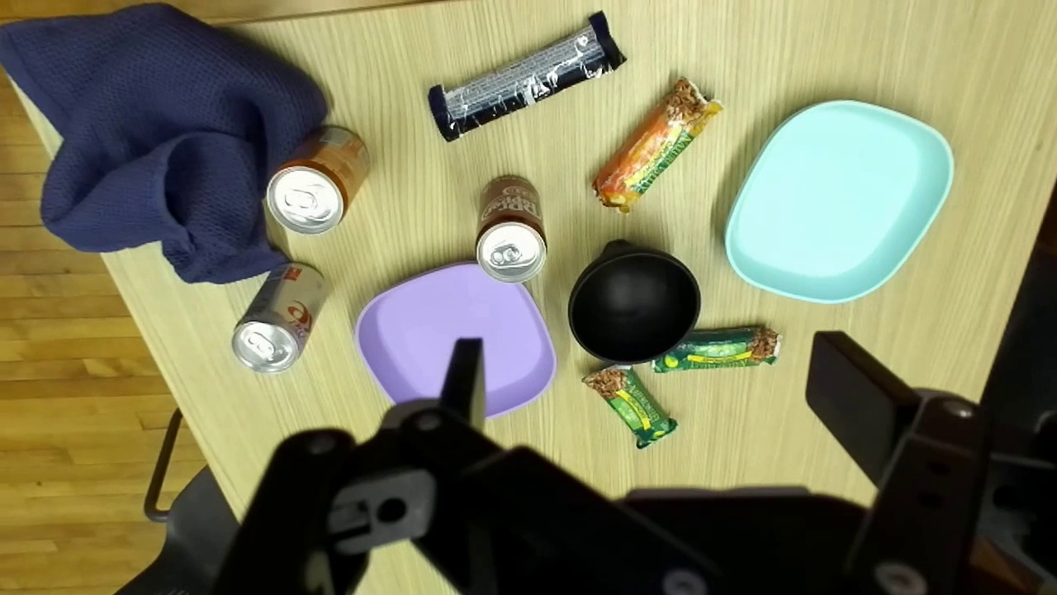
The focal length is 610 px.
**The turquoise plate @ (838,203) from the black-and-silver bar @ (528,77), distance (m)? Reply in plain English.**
Measured in 3D, the distance from the turquoise plate to the black-and-silver bar @ (528,77) is 0.313 m.

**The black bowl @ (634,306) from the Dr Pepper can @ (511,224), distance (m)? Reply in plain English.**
Measured in 3D, the distance from the black bowl to the Dr Pepper can @ (511,224) is 0.205 m.

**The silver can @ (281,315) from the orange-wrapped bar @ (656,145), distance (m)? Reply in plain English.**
Measured in 3D, the distance from the silver can @ (281,315) to the orange-wrapped bar @ (656,145) is 0.343 m.

